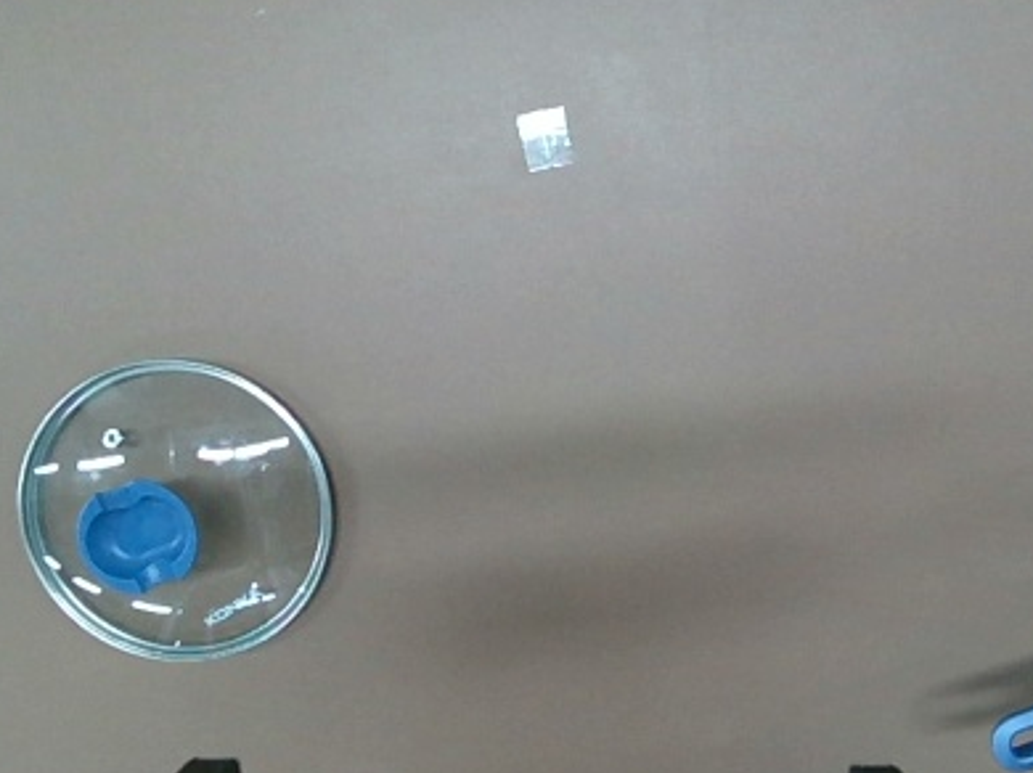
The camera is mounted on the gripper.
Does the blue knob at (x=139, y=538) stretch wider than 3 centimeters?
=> yes
